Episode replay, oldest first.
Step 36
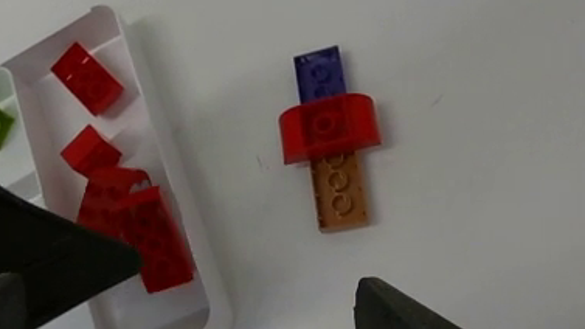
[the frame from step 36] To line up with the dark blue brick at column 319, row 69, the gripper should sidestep right.
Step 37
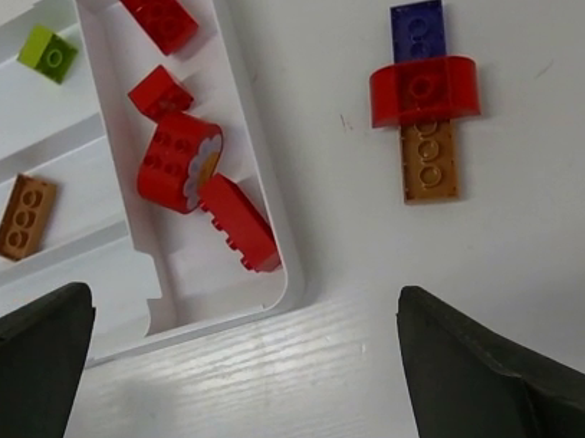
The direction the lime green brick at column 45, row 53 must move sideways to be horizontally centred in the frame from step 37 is right.
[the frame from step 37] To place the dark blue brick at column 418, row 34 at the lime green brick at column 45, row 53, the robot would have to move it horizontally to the left in the image.
